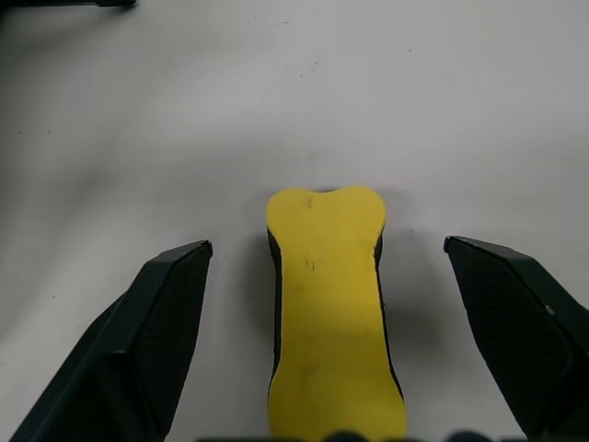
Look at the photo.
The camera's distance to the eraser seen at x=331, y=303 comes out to 9.2 cm.
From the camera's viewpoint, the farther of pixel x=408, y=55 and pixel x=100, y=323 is pixel x=408, y=55.
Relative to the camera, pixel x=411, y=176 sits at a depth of 13.3 cm.
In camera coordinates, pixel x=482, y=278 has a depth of 8.6 cm.
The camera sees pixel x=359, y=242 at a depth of 10.3 cm.
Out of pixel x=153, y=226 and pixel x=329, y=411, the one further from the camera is pixel x=153, y=226.
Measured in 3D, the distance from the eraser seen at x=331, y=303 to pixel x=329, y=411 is 2.5 cm.
